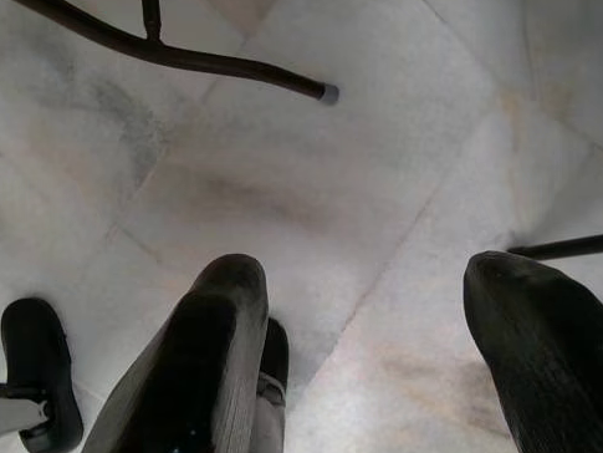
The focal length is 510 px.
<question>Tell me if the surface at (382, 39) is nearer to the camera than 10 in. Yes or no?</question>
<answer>no</answer>
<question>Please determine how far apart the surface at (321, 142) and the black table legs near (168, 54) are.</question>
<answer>about 8.7 in</answer>
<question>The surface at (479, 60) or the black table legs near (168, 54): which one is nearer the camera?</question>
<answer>the black table legs near (168, 54)</answer>
